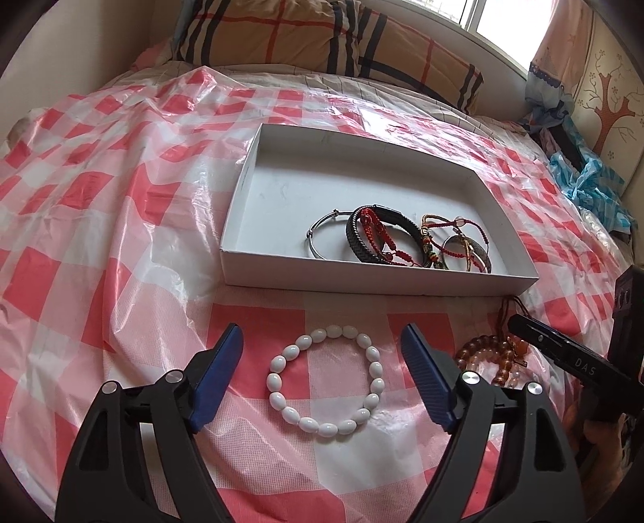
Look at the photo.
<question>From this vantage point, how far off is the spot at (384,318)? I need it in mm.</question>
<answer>160 mm</answer>
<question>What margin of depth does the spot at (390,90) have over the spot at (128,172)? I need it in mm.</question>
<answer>432 mm</answer>
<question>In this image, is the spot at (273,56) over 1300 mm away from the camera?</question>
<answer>no</answer>
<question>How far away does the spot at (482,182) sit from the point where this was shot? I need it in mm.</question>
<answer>270 mm</answer>
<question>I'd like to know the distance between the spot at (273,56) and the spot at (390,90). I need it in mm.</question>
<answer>389 mm</answer>
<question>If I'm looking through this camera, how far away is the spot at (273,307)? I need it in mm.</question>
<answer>149 mm</answer>
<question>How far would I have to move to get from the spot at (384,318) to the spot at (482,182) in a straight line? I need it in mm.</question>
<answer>253 mm</answer>
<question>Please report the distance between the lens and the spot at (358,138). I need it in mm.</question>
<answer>256 mm</answer>
